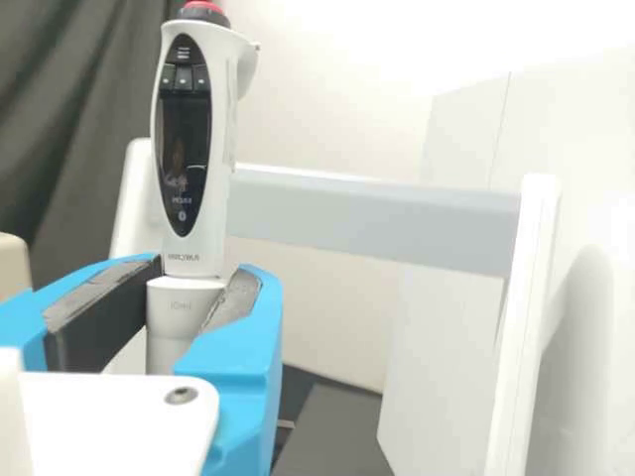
- How far is the point at (299, 38) beyond the point at (511, 427) as seen from the camera (cm)? Digits only.
= 88.6
- Please identify which of the point at (577, 433) and the point at (443, 15) is nearest the camera.
= point at (577, 433)
- Which is at a greater distance from the camera, the point at (339, 114) or the point at (332, 176)?
= point at (339, 114)
- If you measured straight from the point at (577, 433) to the point at (103, 29) with a ruler, what would you get (cm)? Digits only.
= 114.2
